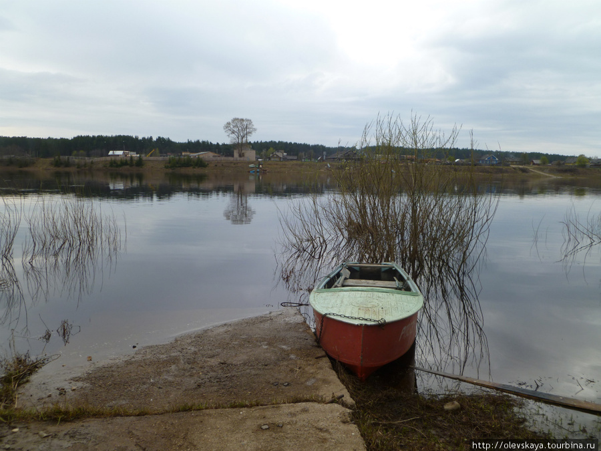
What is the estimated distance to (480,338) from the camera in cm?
817

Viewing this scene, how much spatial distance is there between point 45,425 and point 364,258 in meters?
9.74

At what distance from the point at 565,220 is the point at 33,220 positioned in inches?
1113

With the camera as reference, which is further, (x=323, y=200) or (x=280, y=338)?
(x=323, y=200)

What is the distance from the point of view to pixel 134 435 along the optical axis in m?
4.08

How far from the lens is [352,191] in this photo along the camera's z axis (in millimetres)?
12172

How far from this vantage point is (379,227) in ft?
39.1

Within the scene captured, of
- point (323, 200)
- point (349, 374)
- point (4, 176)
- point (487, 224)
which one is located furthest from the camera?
point (4, 176)

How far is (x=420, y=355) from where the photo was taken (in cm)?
728

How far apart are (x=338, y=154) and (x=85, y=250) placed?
955cm

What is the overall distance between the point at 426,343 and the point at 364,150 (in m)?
6.09

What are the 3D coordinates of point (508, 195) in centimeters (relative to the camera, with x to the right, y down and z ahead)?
(2114, -305, 4066)

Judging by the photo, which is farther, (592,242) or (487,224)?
(487,224)

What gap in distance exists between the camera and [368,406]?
514 cm

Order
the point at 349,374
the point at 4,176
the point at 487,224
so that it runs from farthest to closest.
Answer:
the point at 4,176 → the point at 487,224 → the point at 349,374

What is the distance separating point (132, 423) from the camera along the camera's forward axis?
169 inches

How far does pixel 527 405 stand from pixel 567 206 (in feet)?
104

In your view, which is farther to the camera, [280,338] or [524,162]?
[524,162]

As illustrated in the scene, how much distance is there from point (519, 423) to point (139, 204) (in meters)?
28.2

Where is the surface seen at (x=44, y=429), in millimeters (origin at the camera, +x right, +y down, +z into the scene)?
(-2648, 2113, 4137)

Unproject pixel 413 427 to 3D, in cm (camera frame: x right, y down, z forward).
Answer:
(130, 233, 460)

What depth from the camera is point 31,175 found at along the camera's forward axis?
177 ft

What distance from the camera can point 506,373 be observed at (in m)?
6.69
